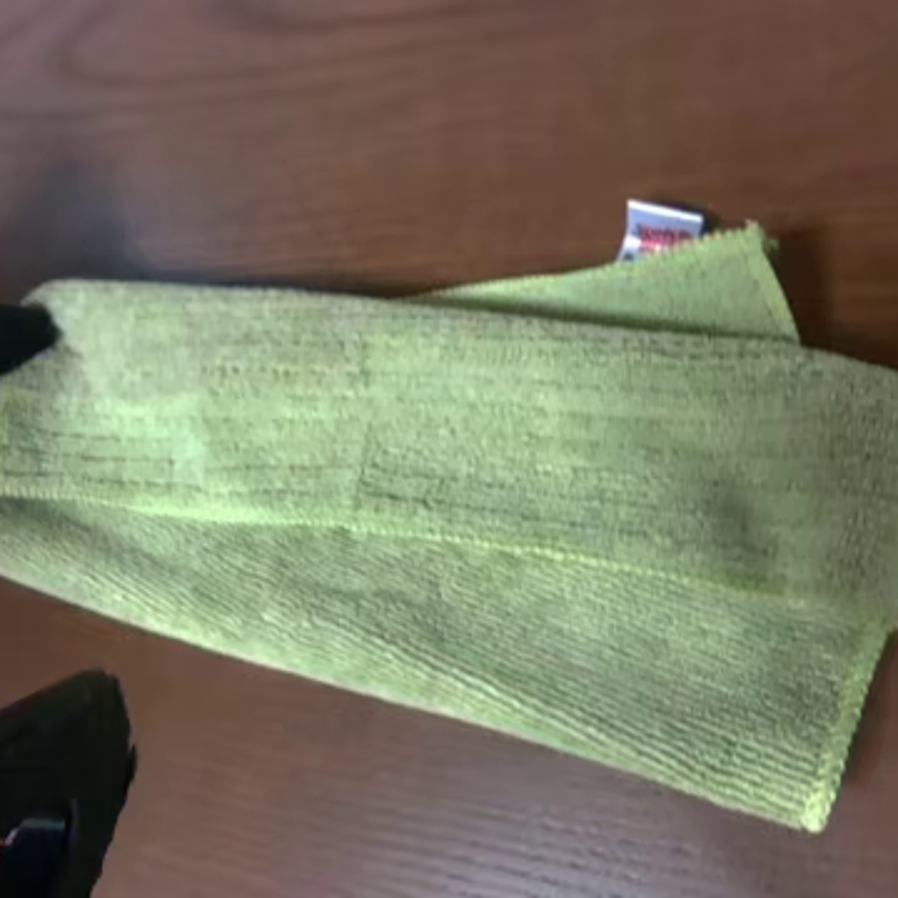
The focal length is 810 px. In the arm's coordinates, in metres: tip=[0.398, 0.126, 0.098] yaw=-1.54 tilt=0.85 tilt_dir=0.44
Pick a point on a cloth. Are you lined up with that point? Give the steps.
Cloth: pixel (557, 525)
Spot straight below the gripper: (701, 733)
Gap right in the image ≈ -0.033 m
Gap up in the image ≈ 0.049 m
Image right, in the arm's axes = (cos(yaw), sin(yaw)) = (cos(-1.54), sin(-1.54)) = (0.031, -1.000)
Image up, in the arm's axes = (-sin(yaw), cos(yaw)) = (1.000, 0.031)
Move = gap right × image right + gap up × image up = -0.033 × (0.031, -1.000) + 0.049 × (1.000, 0.031) = (0.048, 0.035) m
New position = tip + move = (0.398, 0.126) + (0.048, 0.035) = (0.446, 0.161) m
Distance to move = √(0.048² + 0.035²) = 0.059 m
Lined up (within 0.02 m)? 0.059 ≥ 0.02, so no
